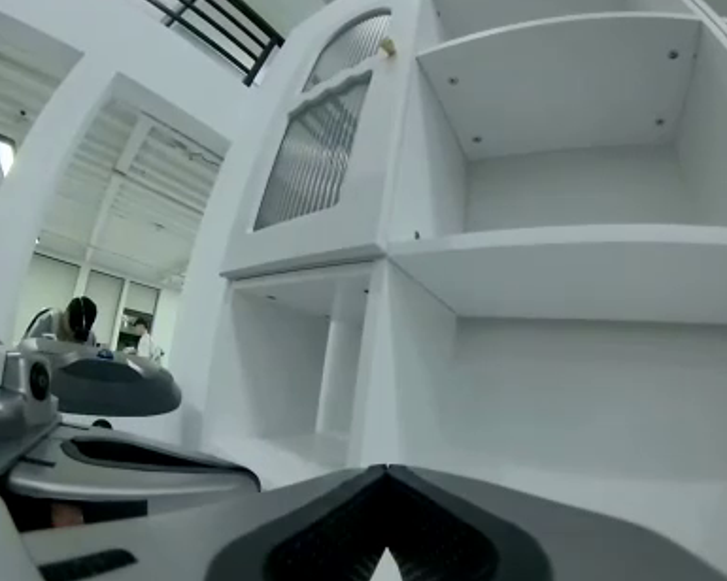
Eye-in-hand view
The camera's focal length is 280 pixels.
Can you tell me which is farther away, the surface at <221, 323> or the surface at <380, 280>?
the surface at <221, 323>
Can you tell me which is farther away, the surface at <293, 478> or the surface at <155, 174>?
the surface at <155, 174>
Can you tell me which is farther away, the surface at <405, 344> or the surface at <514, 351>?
the surface at <514, 351>
